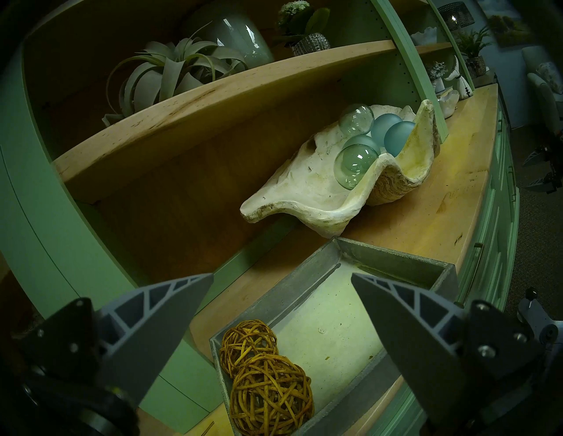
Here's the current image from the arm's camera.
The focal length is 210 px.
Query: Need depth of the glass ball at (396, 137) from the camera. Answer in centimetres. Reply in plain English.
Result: The camera is 45 cm from the glass ball at (396, 137).
